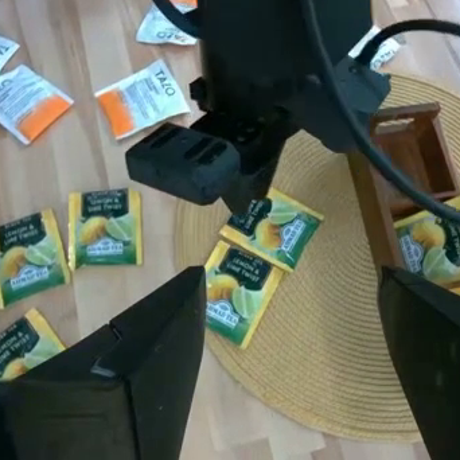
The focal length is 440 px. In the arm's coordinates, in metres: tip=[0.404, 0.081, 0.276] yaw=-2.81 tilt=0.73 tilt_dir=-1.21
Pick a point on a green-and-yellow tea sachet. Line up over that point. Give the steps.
Green-and-yellow tea sachet: pixel (272, 230)
Spot straight below the gripper: (280, 354)
Offset right in the image ≈ -0.006 m
Offset up in the image ≈ 0.110 m
Image right, in the arm's axes = (cos(yaw), sin(yaw)) = (cos(-2.81), sin(-2.81)) = (-0.946, -0.326)
Image up, in the arm's axes = (-sin(yaw), cos(yaw)) = (0.326, -0.946)
Move = offset right * image right + offset up * image up = -0.006 * (-0.946, -0.326) + 0.110 * (0.326, -0.946) = (0.042, -0.102) m
Goal = tip + move = (0.404, 0.081) + (0.042, -0.102) = (0.446, -0.021) m
Length of the move = sqrt(0.042^2 + (-0.102)^2) = 0.110 m
Lined up before the move (within 0.02 m)? 0.110 >= 0.02, so no
